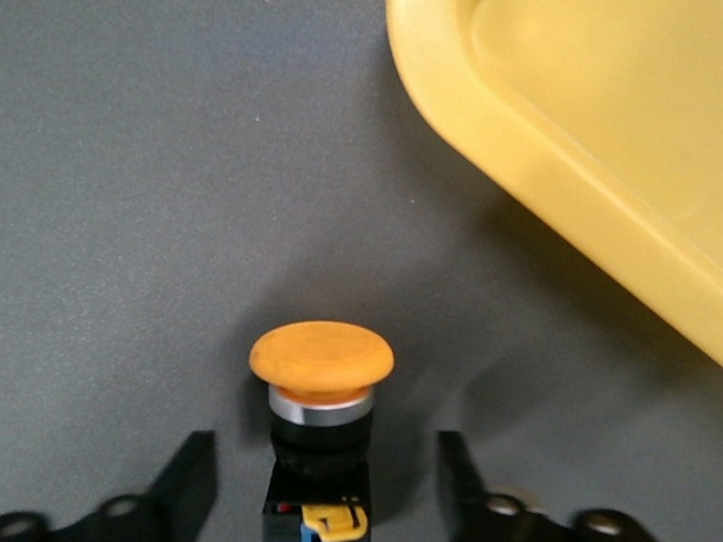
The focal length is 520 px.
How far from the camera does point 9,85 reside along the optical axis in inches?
5.43

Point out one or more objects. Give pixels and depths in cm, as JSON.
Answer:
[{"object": "orange-yellow capped button", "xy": [319, 356], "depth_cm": 13.2}]

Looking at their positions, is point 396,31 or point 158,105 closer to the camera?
point 396,31

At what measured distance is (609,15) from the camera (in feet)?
0.458

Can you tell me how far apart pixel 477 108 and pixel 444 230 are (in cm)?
4.4

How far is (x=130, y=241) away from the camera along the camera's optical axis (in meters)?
0.148

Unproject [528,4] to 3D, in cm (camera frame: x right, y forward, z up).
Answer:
(4.5, 13.8, 7.1)

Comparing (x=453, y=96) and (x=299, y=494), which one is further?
(x=299, y=494)

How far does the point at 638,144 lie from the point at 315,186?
9.3cm

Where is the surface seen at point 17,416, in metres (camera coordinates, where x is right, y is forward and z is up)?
(-0.109, 0.159, -0.046)

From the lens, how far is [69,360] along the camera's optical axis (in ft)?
0.510

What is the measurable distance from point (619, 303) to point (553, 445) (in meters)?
0.051

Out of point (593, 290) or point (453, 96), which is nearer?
point (453, 96)

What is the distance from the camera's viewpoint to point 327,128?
14.4 centimetres

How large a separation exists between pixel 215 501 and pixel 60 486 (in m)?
0.051

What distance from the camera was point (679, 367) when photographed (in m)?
0.163

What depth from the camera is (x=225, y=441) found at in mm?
163

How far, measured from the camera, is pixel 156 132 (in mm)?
142
